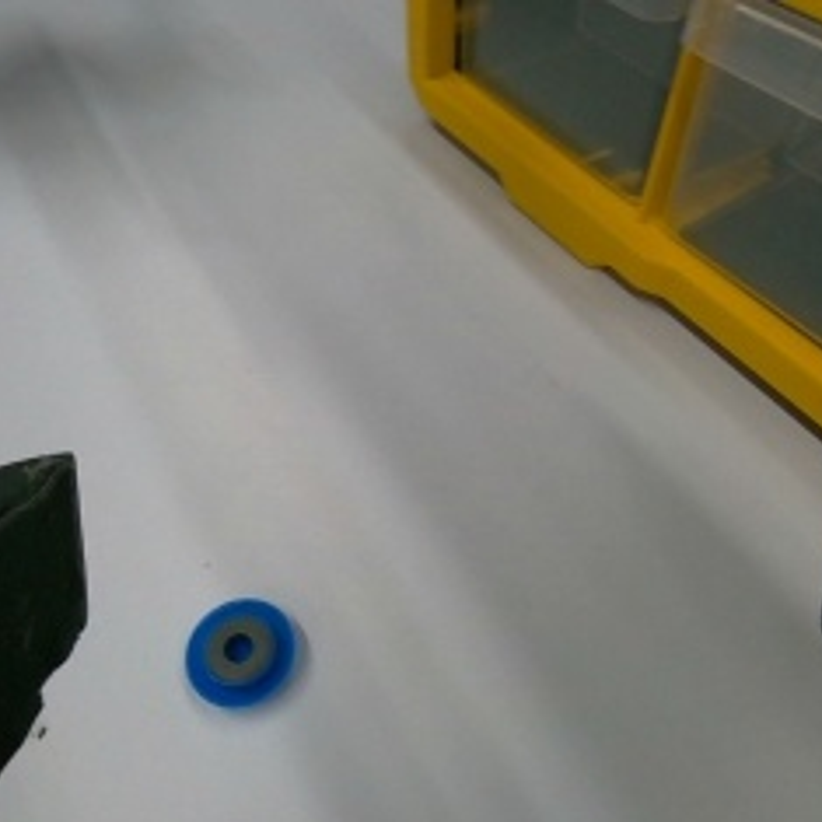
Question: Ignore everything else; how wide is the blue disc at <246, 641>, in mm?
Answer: Best guess: 29 millimetres.

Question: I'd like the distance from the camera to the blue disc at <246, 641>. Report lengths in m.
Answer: The camera is 0.206 metres from the blue disc at <246, 641>.

